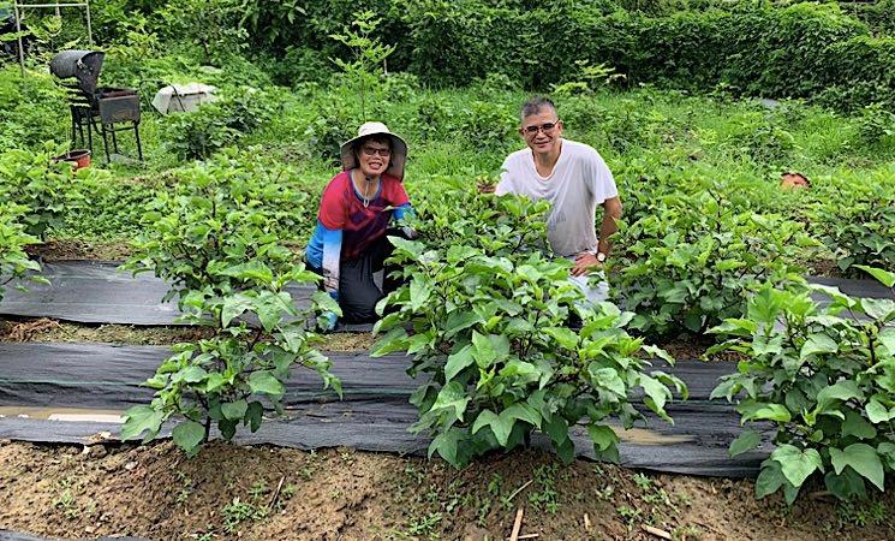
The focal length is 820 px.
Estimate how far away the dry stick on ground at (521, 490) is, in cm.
260.7
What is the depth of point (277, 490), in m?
2.767
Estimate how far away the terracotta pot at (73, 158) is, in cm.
633.6
